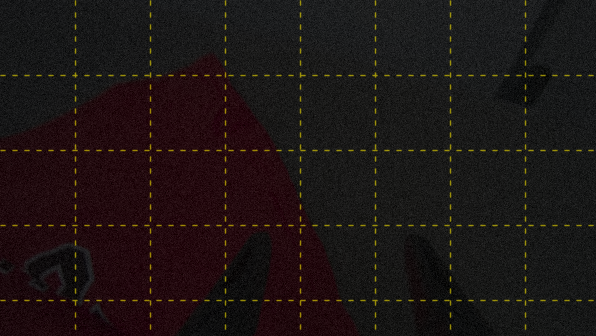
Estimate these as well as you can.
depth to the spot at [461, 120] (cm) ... 31.4
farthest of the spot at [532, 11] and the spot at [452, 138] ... spot at [532, 11]
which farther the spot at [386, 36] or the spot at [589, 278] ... spot at [386, 36]
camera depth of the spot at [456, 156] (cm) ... 28.5
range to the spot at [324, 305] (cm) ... 21.0
